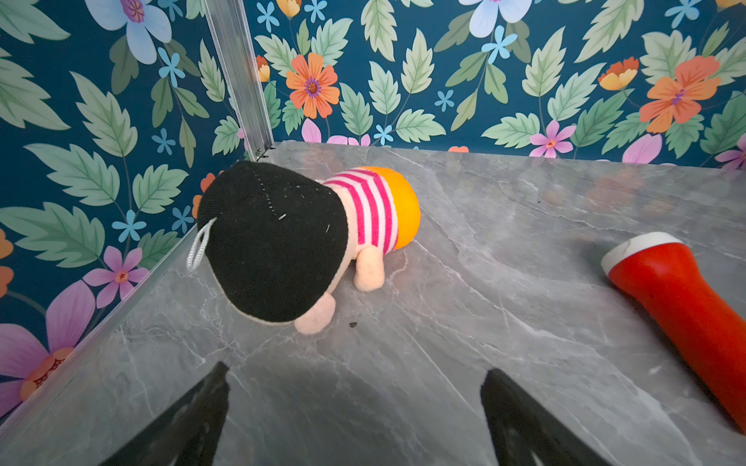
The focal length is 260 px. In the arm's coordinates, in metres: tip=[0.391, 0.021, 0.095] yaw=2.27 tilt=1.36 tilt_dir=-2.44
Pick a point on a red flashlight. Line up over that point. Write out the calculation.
Red flashlight: pixel (649, 266)
Where the gripper would land: (364, 450)
Error right in the image ~ 0.209 m
Error up in the image ~ 0.091 m
Image right, in the arm's axes = (cos(yaw), sin(yaw)) = (cos(2.27), sin(2.27)) = (-0.644, 0.765)
Image up, in the arm's axes = (-sin(yaw), cos(yaw)) = (-0.765, -0.644)
Move = error right * image right + error up * image up = 0.209 * (-0.644, 0.765) + 0.091 * (-0.765, -0.644) = (-0.204, 0.101) m
New position = tip + move = (0.391, 0.021) + (-0.204, 0.101) = (0.187, 0.122) m
Distance to move = sqrt((-0.204)**2 + 0.101**2) = 0.228 m
Lined up already (within 0.02 m)? 0.228 >= 0.02, so no
